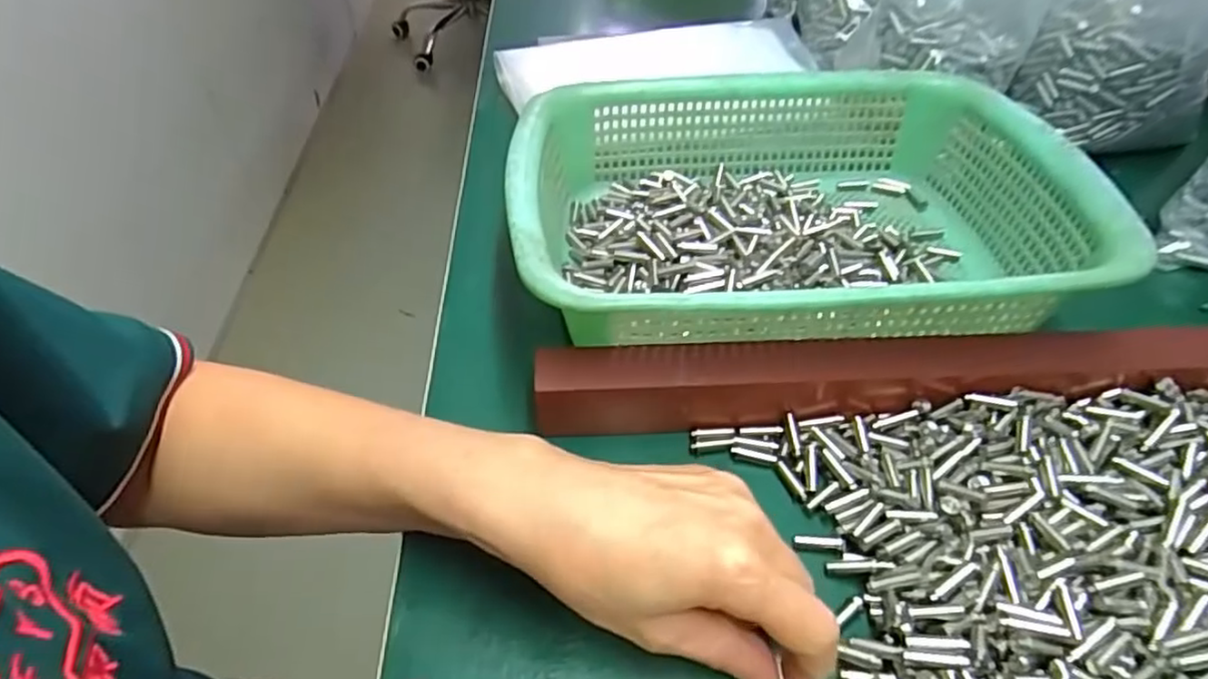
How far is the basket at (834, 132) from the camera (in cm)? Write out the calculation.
Opposite edges: (509, 235), (1143, 218)
Real size ≈ 36.2 cm
Apparent size = √((1143 − 509)² + (235 − 218)²) = 634 px
Focal length ≈ 660 px
Distance from the camera = focal length × real size / apparent size = 660 × 36.2 / 634 = 37.7 cm
